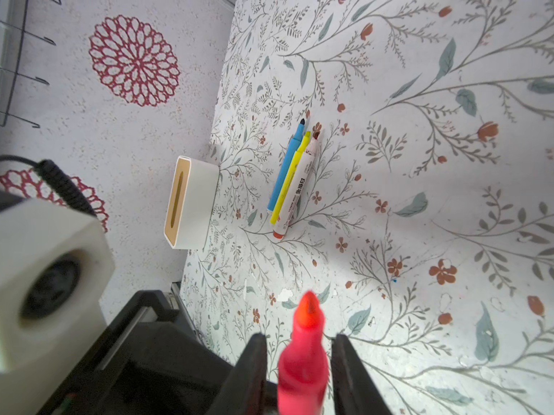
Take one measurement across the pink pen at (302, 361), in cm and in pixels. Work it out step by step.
Actual size ~ 1.5 cm
Edges: (279, 361), (327, 362)
Size in the image = sqrt((327 - 279)**2 + (362 - 361)**2) = 48 px
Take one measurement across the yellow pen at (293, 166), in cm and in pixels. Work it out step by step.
Actual size ~ 11.7 cm
Edges: (271, 223), (308, 131)
Size in the image = sqrt((308 - 271)**2 + (223 - 131)**2) = 99 px
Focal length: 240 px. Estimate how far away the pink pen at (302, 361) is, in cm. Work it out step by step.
Depth = focal length * actual size / size in the image = 240 * 1.5 / 48 = 7.5 cm
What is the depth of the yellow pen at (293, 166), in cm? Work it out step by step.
Depth = focal length * actual size / size in the image = 240 * 11.7 / 99 = 28.4 cm
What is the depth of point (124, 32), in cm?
52.0
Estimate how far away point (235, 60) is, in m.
0.531
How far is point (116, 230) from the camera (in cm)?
57.5
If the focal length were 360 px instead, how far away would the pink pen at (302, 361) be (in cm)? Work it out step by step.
Depth = focal length * actual size / size in the image = 360 * 1.5 / 48 = 11.2 cm
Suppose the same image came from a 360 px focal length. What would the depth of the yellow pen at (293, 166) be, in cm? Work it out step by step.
Depth = focal length * actual size / size in the image = 360 * 11.7 / 99 = 42.5 cm
